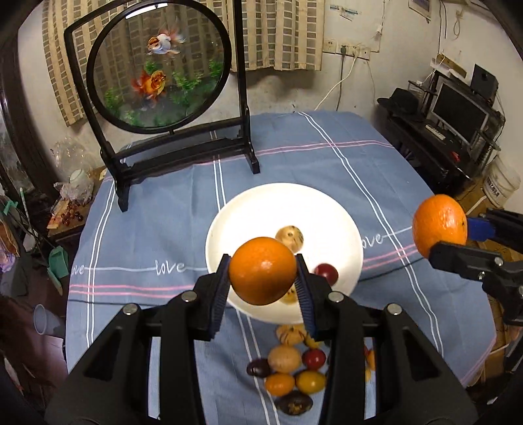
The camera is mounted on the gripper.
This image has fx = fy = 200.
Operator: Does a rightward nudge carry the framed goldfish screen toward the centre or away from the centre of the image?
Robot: Toward the centre.
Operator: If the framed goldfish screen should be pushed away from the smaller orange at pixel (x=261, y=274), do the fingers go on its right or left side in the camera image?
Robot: Right.
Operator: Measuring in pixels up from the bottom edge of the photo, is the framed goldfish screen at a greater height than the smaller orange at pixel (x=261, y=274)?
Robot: Yes.
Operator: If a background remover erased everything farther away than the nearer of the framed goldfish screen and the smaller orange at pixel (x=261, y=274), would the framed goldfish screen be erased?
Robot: Yes.
